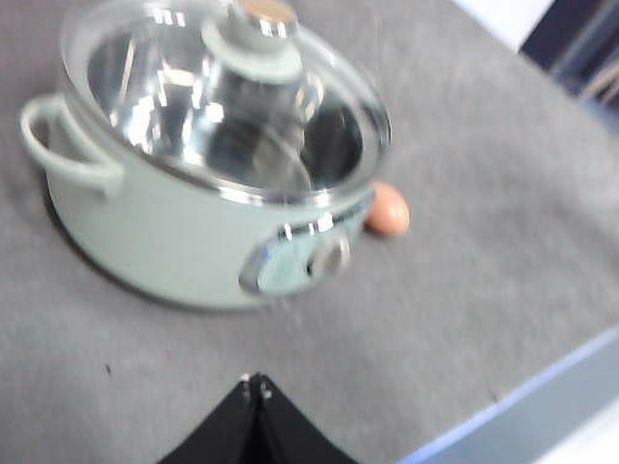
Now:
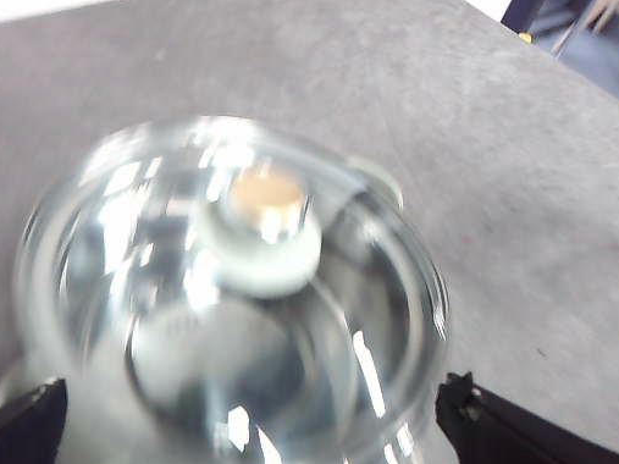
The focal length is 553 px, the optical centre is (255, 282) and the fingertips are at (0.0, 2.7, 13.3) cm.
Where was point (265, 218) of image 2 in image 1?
[263, 20]
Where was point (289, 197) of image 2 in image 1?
[282, 15]
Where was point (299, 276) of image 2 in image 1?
[279, 77]
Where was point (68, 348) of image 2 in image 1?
[93, 97]
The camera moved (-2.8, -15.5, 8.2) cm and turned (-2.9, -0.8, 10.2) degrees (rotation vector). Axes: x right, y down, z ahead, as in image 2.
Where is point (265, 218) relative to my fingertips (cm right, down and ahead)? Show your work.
Same point in image 1: (263, 20)
Lens distortion: small
With the camera's turn undone = (263, 20) rotated by (2.9, 0.8, -10.2) degrees = (221, -13)
Disparity in y = -13 - 218 = -231 px
Pixels from centre = -13 - 282 = -295 px
Depth = (focal length · move down - pixels from centre · move ahead) / disparity = (553 · (-15.5) - (-295) · 8.2) / (-231) = (-8571.5 - (-2419)) / (-231) = -6152.5 / (-231) = 26.6 cm
Right of the camera = (x - centre x) · depth / focal length = (265 - 255) · 26.6 / 553 = 0.5 cm
Down from the camera = (y - centre y) · depth / focal length = (218 - 282) · 26.6 / 553 = -3.1 cm
From the fingertips = (right, down, depth) - fingertips = (0.5, -3.1, 26.6) - (0.0, 2.7, 13.3) = (0.5, -5.8, 13.3) cm
Between the fingers? no
